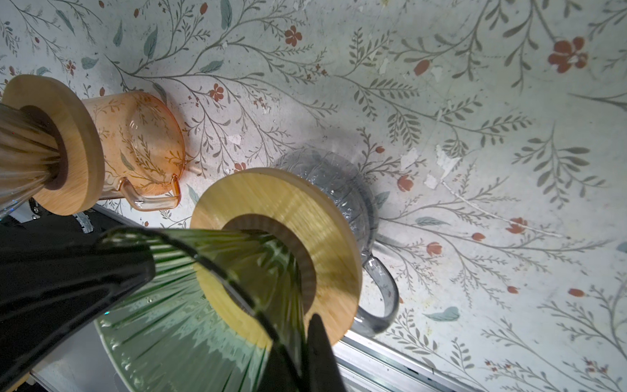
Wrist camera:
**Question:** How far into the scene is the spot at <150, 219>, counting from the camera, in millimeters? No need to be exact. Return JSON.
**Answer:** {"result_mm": 303}

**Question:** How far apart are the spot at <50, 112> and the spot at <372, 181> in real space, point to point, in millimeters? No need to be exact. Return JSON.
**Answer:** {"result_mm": 243}

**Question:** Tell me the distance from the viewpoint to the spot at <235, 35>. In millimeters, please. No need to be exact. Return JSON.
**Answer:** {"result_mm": 206}

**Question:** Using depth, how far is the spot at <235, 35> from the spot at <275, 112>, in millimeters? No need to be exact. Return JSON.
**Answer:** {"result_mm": 71}

